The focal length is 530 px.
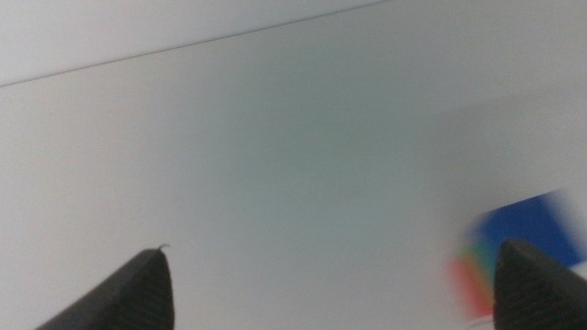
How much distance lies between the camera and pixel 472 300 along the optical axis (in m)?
0.47

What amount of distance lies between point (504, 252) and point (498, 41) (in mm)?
545

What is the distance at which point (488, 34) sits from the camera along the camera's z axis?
60.1 cm

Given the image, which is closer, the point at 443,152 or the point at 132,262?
the point at 132,262

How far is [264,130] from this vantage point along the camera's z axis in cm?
56.1

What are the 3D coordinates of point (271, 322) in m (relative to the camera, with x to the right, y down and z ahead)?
(-0.019, 0.140, 0.480)

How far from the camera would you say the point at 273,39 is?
2.000 ft

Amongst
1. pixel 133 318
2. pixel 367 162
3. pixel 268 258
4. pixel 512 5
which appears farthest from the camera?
pixel 512 5

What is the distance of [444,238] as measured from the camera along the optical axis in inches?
19.80

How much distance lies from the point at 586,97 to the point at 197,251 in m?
0.44

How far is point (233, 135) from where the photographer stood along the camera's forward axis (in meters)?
0.56

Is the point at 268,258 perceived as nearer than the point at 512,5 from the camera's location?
Yes

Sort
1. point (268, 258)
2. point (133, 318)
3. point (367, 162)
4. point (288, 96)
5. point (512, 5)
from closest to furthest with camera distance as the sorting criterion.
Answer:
1. point (133, 318)
2. point (268, 258)
3. point (367, 162)
4. point (288, 96)
5. point (512, 5)

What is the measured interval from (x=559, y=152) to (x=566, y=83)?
0.09 m

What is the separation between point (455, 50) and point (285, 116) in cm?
20.9

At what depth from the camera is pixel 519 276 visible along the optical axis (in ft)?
0.34

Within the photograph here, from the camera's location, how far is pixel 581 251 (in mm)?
355

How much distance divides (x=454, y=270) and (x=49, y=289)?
0.37 metres

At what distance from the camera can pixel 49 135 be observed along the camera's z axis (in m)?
0.57

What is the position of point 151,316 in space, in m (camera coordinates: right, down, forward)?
(-0.028, 0.030, 0.108)

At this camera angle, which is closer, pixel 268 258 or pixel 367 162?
pixel 268 258

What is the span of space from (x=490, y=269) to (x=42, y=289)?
393 millimetres

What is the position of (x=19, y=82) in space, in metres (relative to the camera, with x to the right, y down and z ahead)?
(-0.301, -0.091, 0.596)
